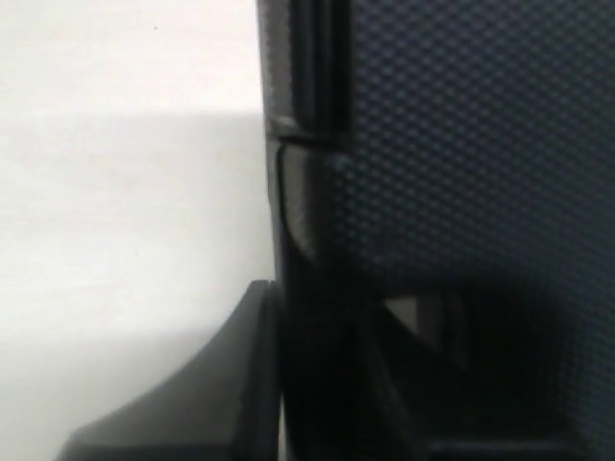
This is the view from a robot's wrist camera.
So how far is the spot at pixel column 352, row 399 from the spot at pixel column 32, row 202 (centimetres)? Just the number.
17.2
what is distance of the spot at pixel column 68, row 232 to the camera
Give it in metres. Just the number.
0.202
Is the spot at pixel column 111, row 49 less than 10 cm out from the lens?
No.
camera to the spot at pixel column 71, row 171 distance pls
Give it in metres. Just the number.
0.209
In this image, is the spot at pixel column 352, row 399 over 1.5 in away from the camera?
Yes.
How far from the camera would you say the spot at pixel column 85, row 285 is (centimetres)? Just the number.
19.7
